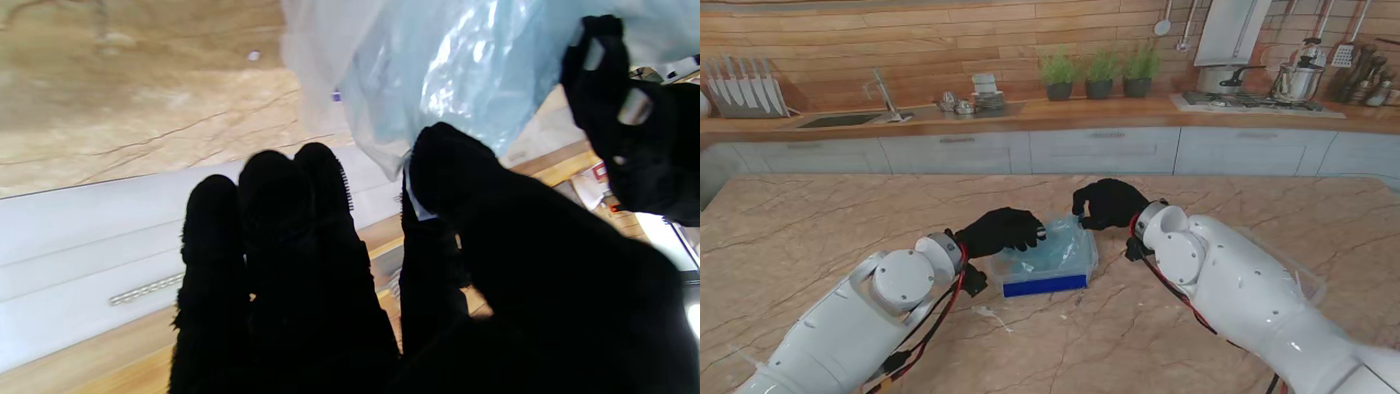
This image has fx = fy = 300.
(1) how far away is the spot at (247,107) from the camera in this shot
[centimetres] No need to be exact.
Solution: It's 23 cm away.
(2) What is the distance between the camera and the spot at (631,131)? [centimetres] No need to be exact.
Solution: It's about 14 cm away.
(3) closer one? the spot at (43,74) / the spot at (152,322)
Solution: I'd say the spot at (43,74).
